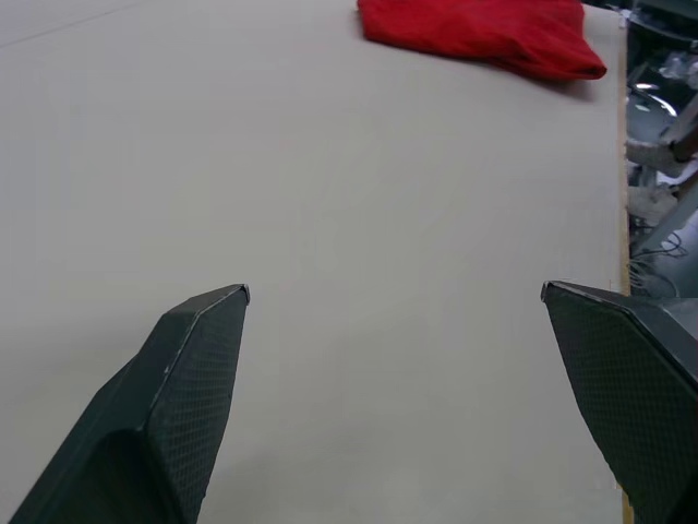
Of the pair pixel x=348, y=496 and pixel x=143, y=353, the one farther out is pixel x=348, y=496.
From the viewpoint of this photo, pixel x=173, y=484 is 6.1 centimetres away.
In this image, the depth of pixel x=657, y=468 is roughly 6.4 centimetres.
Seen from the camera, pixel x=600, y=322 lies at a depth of 7.8 centimetres.
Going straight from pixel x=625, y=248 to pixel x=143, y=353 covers 24.6 centimetres.
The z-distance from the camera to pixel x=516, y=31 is 35.8 centimetres.
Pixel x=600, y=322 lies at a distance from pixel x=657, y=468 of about 2.5 centimetres.
